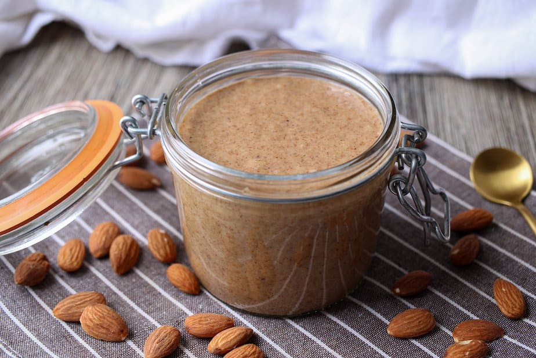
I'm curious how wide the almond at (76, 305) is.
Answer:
0.4 inches
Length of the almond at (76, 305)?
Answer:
0.9 inches
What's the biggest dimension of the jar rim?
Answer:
3.8 inches
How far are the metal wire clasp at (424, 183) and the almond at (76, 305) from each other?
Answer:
6.2 inches
